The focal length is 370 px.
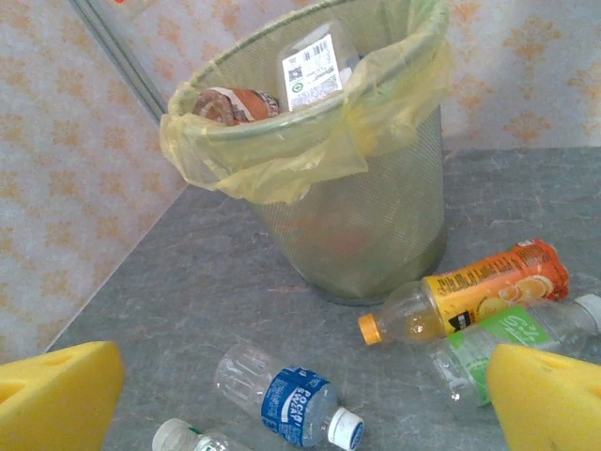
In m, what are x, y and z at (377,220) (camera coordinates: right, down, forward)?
(0.067, -0.002, 0.340)

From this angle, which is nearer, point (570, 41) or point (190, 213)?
point (570, 41)

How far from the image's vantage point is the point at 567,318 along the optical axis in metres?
0.311

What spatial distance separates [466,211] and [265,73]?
0.320 metres

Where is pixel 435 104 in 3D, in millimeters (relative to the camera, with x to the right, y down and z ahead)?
(100, -90, 279)

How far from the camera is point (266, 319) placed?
1.616ft

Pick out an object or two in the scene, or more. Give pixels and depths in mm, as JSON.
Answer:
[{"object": "bin", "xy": [376, 225], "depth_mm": 344}, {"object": "bench", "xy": [178, 301], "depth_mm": 580}]

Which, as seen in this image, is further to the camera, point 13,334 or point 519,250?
point 13,334

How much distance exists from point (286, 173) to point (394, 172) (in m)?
0.098

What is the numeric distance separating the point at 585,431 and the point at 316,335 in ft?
1.309

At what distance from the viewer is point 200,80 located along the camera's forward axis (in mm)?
405

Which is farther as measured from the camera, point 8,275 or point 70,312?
point 70,312

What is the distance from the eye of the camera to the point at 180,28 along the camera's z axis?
65.2cm

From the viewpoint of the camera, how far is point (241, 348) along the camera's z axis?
0.408 m

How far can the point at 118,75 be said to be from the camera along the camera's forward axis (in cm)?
75.6

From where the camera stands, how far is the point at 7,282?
62.7cm

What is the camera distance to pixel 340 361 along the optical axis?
41.5cm

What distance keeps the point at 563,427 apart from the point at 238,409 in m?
0.410
